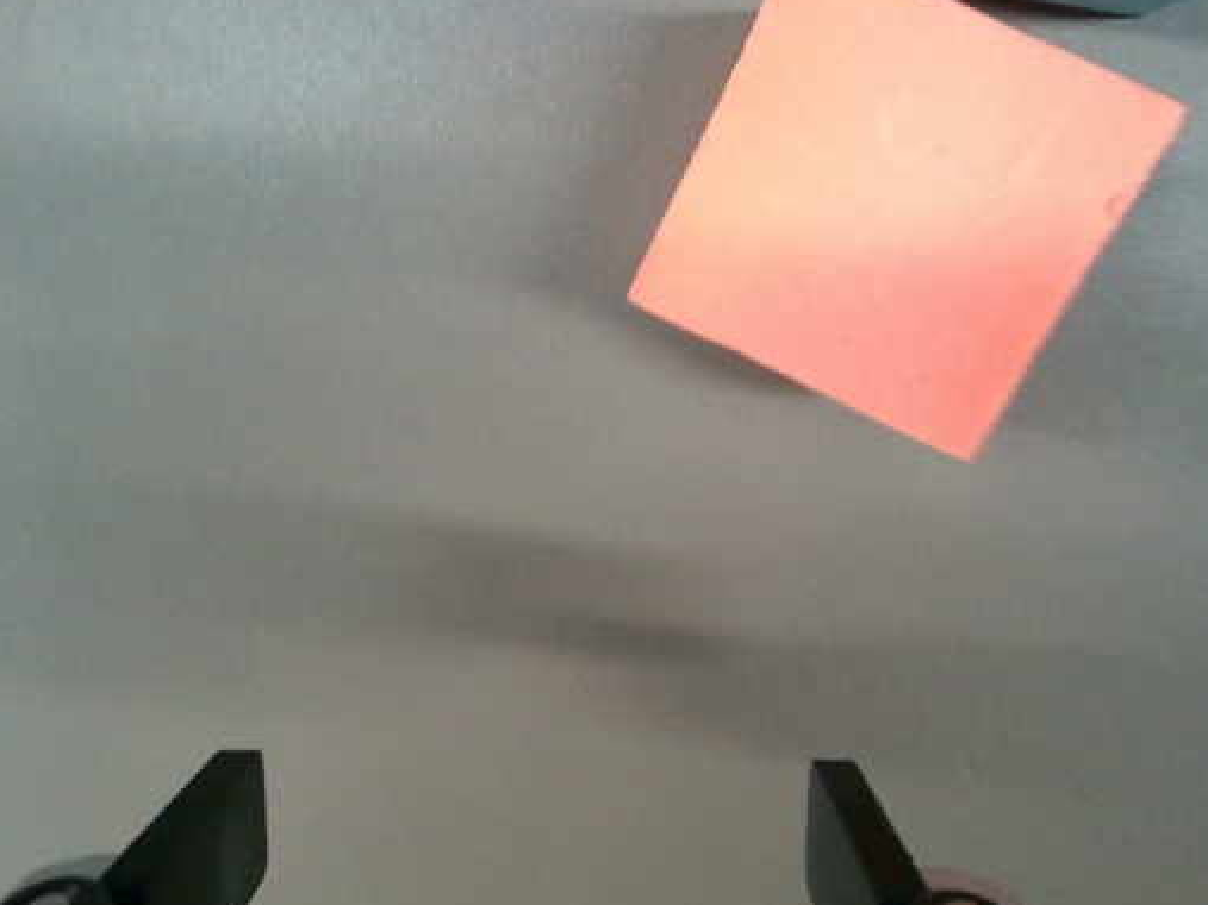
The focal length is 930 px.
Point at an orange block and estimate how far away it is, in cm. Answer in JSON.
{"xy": [908, 184], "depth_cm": 13.9}
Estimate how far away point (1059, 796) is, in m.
0.227
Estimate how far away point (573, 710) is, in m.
0.239
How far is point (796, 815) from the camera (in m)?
0.239
